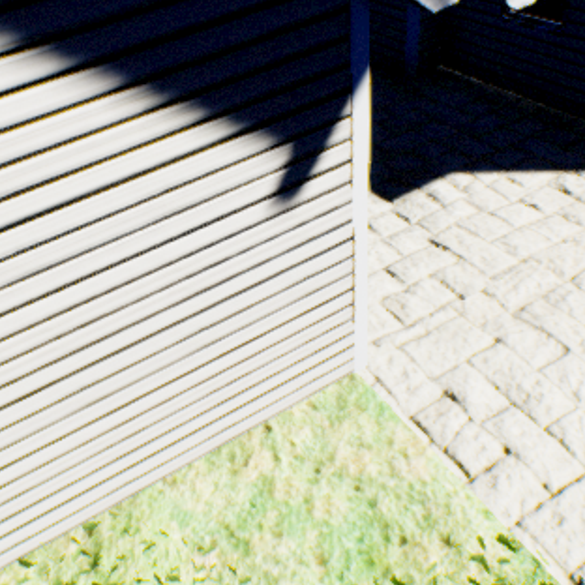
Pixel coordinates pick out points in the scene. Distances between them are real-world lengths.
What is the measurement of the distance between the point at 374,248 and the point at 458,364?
1.69 metres

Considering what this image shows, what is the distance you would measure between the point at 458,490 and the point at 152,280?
9.00 feet

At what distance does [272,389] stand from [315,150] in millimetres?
2085

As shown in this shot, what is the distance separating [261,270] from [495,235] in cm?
353

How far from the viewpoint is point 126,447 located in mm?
4379

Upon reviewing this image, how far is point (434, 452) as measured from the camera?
4.95 metres

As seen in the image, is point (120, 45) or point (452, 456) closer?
point (120, 45)

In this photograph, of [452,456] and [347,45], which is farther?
[452,456]

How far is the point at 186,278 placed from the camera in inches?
148

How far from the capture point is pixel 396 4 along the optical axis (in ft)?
29.8

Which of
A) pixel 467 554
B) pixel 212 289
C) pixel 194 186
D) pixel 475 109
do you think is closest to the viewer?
pixel 194 186

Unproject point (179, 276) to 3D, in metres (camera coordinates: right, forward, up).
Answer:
(-0.73, 3.73, 0.11)

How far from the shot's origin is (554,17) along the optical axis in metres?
8.27

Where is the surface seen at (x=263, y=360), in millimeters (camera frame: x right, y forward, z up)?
(-255, 4709, -503)

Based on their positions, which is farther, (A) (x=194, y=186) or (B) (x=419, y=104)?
(B) (x=419, y=104)

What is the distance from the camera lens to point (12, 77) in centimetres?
247

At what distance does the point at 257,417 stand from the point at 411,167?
4140 millimetres

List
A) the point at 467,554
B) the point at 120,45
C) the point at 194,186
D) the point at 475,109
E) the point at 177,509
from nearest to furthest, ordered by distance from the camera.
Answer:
1. the point at 120,45
2. the point at 194,186
3. the point at 467,554
4. the point at 177,509
5. the point at 475,109

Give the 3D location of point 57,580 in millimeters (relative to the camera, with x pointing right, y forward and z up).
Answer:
(-1682, 4255, -2008)

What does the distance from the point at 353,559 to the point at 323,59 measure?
10.9ft

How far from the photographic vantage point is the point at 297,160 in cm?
373

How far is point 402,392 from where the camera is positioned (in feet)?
17.5

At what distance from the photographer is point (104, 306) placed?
3.52 metres
